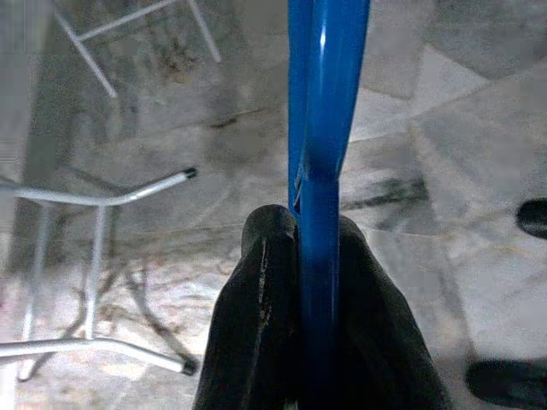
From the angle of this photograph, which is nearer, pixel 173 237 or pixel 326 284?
pixel 326 284

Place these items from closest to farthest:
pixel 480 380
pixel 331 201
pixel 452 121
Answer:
1. pixel 331 201
2. pixel 480 380
3. pixel 452 121

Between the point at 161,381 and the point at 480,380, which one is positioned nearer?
the point at 480,380

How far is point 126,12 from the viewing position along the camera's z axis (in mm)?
1168

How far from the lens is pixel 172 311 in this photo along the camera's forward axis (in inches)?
33.07

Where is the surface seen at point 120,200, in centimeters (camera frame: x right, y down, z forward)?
(-37.5, -1.2, 82.5)

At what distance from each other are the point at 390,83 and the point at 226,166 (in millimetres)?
435

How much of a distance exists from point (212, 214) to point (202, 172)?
119 mm

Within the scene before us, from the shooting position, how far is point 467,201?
669 mm

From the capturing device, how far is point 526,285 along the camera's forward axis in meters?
0.60

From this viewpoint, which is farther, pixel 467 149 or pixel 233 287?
pixel 467 149

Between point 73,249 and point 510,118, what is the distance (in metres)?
1.15

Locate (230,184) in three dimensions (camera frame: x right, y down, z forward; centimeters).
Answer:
(-11.6, -5.0, 85.5)

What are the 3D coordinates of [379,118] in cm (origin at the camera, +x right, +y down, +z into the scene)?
(22.9, -19.4, 76.9)

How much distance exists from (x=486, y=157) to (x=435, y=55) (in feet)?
0.87

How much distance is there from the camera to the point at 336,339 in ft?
0.20

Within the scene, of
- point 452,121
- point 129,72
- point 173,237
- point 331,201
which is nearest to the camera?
point 331,201

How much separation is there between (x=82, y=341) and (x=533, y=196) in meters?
0.94

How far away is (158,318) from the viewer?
2.788 ft

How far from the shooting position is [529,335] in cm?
58.4

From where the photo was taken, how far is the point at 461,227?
0.66 m

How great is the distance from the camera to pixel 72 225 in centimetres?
102.3

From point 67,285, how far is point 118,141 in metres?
0.44
